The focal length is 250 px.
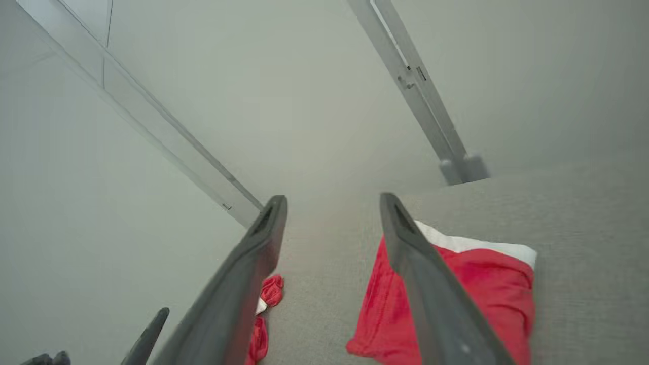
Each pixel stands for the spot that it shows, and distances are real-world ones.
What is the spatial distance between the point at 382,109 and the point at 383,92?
50 mm

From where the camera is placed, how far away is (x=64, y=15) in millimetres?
982

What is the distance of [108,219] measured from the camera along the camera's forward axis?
80.2cm

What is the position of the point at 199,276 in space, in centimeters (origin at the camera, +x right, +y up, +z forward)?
(-48.2, -36.3, 95.2)

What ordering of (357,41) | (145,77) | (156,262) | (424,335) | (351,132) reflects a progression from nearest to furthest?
(424,335), (357,41), (351,132), (156,262), (145,77)

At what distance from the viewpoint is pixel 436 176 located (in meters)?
0.748

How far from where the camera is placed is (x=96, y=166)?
80.5 cm

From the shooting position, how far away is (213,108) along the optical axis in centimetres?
101.1

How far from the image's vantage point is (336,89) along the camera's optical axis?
2.319ft

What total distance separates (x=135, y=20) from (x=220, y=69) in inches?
15.38

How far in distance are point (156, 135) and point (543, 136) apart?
1.351 m

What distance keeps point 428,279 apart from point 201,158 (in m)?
1.349

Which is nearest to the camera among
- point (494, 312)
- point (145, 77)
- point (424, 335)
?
point (424, 335)

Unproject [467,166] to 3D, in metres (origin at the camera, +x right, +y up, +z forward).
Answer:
(0.386, 0.042, 0.675)

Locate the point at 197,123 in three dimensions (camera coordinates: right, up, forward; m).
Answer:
(-0.583, 0.265, 1.142)

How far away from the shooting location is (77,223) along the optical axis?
74.9cm

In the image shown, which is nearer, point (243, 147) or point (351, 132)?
point (351, 132)

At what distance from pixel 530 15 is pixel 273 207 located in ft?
1.923

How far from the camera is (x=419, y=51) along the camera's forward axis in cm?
54.8

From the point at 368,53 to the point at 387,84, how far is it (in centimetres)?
8.8

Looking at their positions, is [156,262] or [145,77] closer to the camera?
[156,262]

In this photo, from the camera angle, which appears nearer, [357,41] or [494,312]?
[494,312]

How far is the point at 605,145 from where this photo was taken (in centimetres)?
49.5
